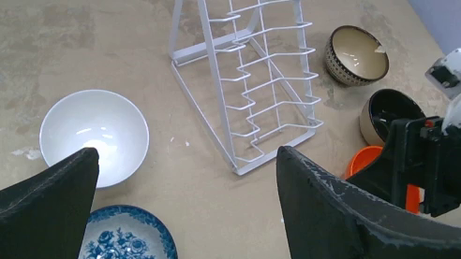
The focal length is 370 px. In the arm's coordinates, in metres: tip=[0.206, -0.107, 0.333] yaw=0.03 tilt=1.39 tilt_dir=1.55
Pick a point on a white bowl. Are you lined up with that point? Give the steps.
White bowl: pixel (95, 136)
Spot straight below the gripper: (117, 255)
Gap right in the picture: about -0.045 m
Gap up in the picture: about 0.128 m
Picture right, in the arm's axes = (cos(yaw), sin(yaw)) = (cos(0.03), sin(0.03)) = (1.000, 0.030)
Picture up, in the arm's axes = (-sin(yaw), cos(yaw)) = (-0.030, 1.000)
Move = gap right * picture right + gap up * picture up = -0.045 * (1.000, 0.030) + 0.128 * (-0.030, 1.000) = (-0.049, 0.127) m
Target = tip + move = (0.206, -0.107) + (-0.049, 0.127) = (0.157, 0.020) m
Length of the move = sqrt((-0.049)^2 + 0.127^2) = 0.136 m
Lined up (within 0.02 m)? 0.136 >= 0.02, so no
